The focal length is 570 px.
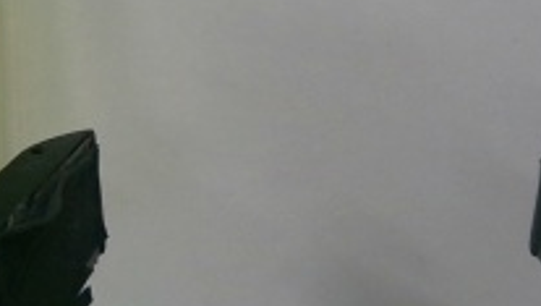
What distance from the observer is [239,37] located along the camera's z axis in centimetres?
19.8

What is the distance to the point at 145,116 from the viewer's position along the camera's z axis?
0.607 ft

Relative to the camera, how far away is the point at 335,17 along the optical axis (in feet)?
0.648

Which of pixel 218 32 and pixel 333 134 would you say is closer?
pixel 333 134

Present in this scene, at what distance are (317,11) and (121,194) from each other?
92 mm

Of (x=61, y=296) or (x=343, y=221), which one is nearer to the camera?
(x=61, y=296)

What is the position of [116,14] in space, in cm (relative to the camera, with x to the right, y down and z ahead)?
(-5.8, -5.2, 21.1)

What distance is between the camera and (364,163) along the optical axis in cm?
16.8

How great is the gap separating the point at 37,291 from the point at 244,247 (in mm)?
90

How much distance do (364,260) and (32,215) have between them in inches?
3.95

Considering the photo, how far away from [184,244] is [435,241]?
6.9cm

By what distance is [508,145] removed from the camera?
0.543 ft

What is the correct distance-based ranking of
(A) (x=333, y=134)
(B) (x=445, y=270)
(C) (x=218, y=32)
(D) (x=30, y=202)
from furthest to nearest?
(C) (x=218, y=32), (A) (x=333, y=134), (B) (x=445, y=270), (D) (x=30, y=202)

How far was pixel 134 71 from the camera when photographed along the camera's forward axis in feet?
0.641

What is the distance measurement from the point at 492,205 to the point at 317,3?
0.093 meters

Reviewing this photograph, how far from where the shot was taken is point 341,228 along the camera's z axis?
159mm

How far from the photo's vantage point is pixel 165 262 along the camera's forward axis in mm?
159

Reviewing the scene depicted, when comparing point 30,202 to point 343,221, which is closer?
point 30,202

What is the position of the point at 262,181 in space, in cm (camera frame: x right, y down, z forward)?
(-0.2, 0.8, 16.9)

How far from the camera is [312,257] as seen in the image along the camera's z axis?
0.510 ft

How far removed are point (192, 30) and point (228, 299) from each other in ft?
0.323

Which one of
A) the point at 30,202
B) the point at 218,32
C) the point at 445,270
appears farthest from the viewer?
the point at 218,32

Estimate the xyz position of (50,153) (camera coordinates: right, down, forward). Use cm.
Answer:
(-3.4, 0.0, 8.7)
